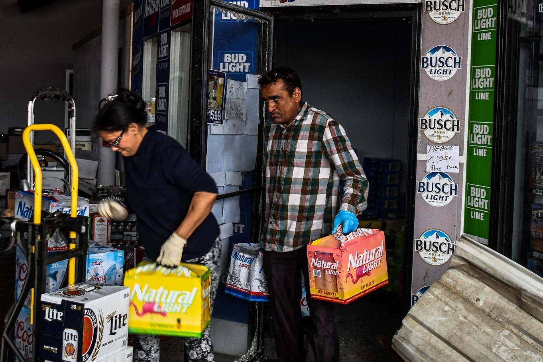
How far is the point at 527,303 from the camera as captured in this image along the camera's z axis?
3.31 m

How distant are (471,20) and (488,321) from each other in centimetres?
193

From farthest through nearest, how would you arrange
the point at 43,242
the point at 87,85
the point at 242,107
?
1. the point at 87,85
2. the point at 242,107
3. the point at 43,242

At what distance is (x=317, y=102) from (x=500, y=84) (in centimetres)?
396

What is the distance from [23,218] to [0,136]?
1105 centimetres

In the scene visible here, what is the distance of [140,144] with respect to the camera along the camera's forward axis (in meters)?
3.54

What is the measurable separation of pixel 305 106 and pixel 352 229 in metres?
0.73

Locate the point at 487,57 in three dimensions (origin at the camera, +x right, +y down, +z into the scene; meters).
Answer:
(1.26, -0.73, 4.39)

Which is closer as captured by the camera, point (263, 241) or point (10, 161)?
point (263, 241)

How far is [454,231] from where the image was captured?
4643 mm

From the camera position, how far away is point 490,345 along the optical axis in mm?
3305

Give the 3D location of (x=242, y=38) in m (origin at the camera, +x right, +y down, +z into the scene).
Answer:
(-0.20, -0.95, 4.91)

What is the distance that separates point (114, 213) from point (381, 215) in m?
3.86

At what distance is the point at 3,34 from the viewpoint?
51.8 feet

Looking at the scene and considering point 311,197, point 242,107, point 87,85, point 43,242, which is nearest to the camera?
point 43,242

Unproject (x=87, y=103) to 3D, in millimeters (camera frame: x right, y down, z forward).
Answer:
(-3240, -1372, 12977)

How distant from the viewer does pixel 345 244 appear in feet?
12.5

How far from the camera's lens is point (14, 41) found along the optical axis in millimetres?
15854

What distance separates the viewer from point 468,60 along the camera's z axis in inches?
177

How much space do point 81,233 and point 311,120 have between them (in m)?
1.39

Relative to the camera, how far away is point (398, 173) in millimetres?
7493

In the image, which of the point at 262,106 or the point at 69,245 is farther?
the point at 262,106
